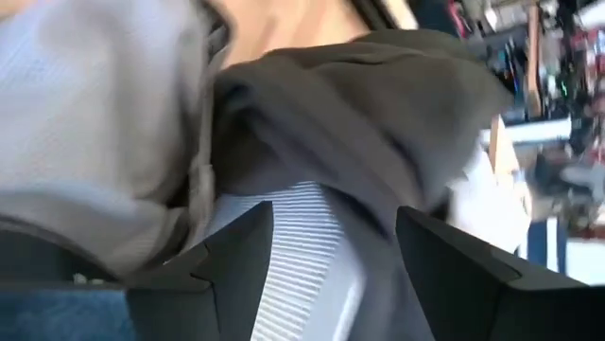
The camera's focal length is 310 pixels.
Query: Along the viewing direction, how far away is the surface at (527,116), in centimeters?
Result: About 275.3 cm.
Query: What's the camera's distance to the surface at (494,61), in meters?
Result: About 3.011 m.
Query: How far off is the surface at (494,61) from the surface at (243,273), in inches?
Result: About 144.9 in.
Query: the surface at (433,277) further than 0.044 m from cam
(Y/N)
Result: Y.
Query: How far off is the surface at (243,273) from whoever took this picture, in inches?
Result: About 3.1 in.
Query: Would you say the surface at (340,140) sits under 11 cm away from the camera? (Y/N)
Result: N.
